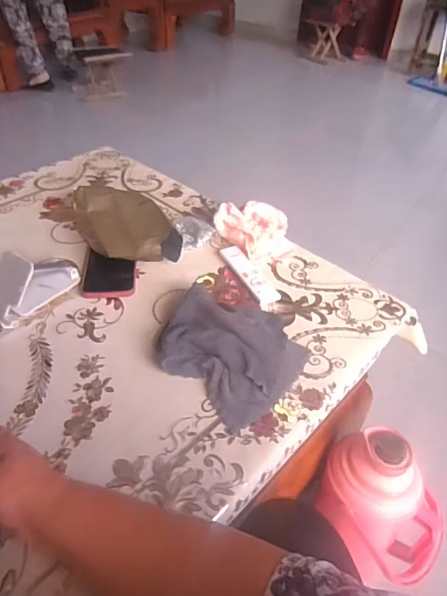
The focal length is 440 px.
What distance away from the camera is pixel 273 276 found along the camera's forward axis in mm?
713

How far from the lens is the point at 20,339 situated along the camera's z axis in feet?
1.96

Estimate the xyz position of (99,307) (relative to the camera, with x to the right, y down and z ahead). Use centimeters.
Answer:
(-18.3, 1.3, 64.9)

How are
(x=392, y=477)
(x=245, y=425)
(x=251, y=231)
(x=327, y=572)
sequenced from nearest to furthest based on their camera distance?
(x=327, y=572) < (x=245, y=425) < (x=392, y=477) < (x=251, y=231)

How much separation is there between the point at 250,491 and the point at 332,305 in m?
0.31

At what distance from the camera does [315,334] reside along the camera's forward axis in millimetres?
633

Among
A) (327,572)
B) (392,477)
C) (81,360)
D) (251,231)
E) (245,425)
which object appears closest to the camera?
(327,572)

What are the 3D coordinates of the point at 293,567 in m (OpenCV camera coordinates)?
(0.050, 0.190, 0.311)

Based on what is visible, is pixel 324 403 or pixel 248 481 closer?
pixel 248 481

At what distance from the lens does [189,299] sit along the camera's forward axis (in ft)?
2.02

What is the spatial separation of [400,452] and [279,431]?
257 millimetres

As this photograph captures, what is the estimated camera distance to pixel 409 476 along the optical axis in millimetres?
679

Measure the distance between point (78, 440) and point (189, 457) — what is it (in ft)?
0.42

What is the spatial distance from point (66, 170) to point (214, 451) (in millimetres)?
728

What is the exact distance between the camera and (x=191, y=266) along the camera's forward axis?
0.72 meters

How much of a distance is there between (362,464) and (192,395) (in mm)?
317

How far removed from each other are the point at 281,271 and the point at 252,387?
0.830ft

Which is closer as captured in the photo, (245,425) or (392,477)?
(245,425)

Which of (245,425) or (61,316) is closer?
(245,425)

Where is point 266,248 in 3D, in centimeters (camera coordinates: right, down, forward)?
(7.5, -8.5, 75.9)

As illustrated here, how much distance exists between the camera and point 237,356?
0.57m

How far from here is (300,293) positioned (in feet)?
2.28

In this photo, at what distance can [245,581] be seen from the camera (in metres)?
0.30
